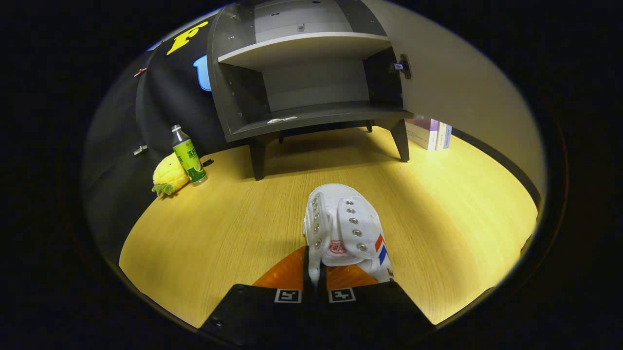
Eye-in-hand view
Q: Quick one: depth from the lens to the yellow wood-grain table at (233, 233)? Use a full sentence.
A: The depth of the yellow wood-grain table at (233, 233) is 8.2 in.
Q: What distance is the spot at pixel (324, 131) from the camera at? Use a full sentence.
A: The photo places the spot at pixel (324, 131) at a depth of 22.6 in.
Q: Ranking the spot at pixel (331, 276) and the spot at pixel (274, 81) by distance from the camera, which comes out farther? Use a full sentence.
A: Ranking the spot at pixel (331, 276) and the spot at pixel (274, 81) by depth, the farther comes out as the spot at pixel (274, 81).
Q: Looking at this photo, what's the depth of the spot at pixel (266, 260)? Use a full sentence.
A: The depth of the spot at pixel (266, 260) is 6.5 in.
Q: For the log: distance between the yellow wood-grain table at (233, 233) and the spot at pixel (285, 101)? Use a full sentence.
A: Between the yellow wood-grain table at (233, 233) and the spot at pixel (285, 101), the distance is 18.5 in.
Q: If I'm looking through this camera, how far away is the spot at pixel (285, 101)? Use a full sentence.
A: Measured from the camera, the spot at pixel (285, 101) is 18.1 in away.
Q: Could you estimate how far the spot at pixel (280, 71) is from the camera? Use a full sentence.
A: From the lens, the spot at pixel (280, 71) is about 15.1 in away.
